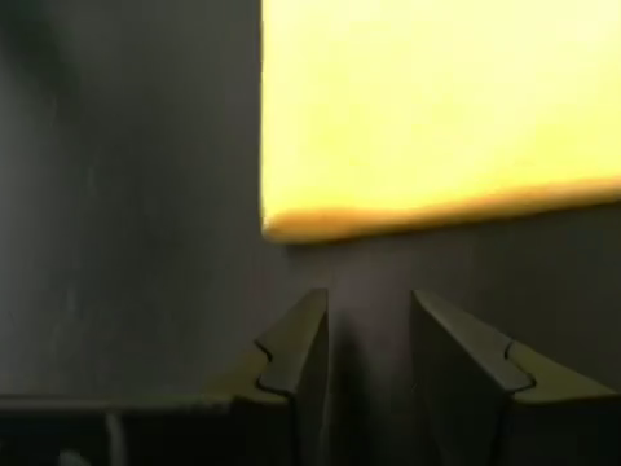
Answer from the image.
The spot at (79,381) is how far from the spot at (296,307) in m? 0.088 m
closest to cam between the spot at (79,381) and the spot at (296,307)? The spot at (296,307)
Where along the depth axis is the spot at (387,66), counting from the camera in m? 0.139 m
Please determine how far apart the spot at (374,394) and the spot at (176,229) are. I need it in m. 0.087 m
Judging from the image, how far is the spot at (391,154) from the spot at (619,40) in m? 0.079 m
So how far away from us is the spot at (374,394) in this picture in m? 0.113 m
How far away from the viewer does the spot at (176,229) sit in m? 0.150 m
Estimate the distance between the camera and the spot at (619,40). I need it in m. 0.124 m
